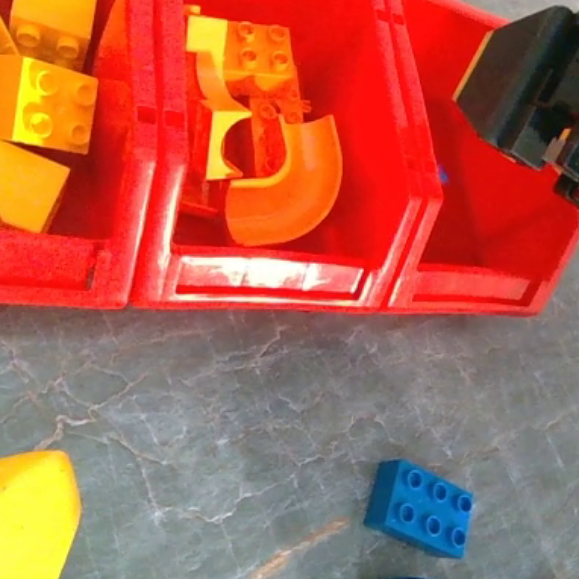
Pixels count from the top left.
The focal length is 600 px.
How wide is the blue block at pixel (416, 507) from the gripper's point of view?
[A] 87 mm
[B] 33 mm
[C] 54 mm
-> [B]
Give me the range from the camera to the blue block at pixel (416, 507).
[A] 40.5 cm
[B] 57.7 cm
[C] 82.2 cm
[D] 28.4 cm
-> [D]
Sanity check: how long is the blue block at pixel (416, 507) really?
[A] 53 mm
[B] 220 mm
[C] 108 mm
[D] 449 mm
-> [A]
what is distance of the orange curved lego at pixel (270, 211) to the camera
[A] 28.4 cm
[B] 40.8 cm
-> [A]
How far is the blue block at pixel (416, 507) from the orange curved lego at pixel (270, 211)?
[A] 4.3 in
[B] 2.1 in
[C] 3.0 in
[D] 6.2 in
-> [D]
